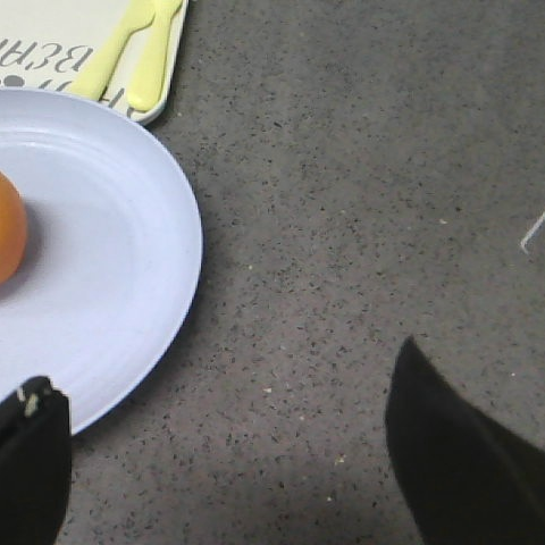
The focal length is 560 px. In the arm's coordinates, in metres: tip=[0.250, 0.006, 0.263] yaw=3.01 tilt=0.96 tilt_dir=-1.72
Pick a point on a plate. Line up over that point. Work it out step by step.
Plate: pixel (92, 309)
Where the gripper would land: (221, 534)
Gap right in the picture ≈ -0.065 m
Gap up in the picture ≈ 0.105 m
Picture right, in the arm's axes = (cos(yaw), sin(yaw)) = (cos(3.01), sin(3.01)) = (-0.991, 0.131)
Picture up, in the arm's axes = (-sin(yaw), cos(yaw)) = (-0.131, -0.991)
Move = gap right × picture right + gap up × picture up = -0.065 × (-0.991, 0.131) + 0.105 × (-0.131, -0.991) = (0.051, -0.113) m
Target = tip + move = (0.250, 0.006) + (0.051, -0.113) = (0.301, -0.107) m
Length of the move = √(0.051² + (-0.113)²) = 0.124 m
Lined up before moving (within 0.02 m)? 0.124 ≥ 0.02, so no
